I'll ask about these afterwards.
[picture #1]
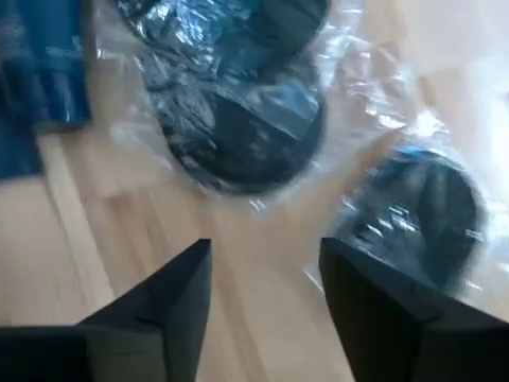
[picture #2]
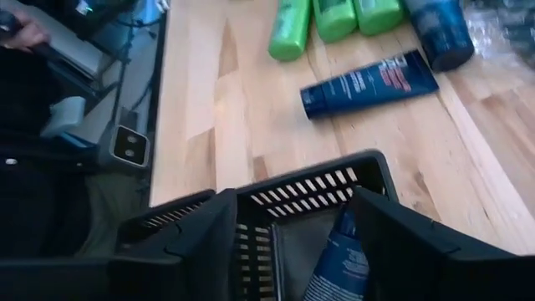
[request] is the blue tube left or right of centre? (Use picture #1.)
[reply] left
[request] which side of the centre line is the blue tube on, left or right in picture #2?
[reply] right
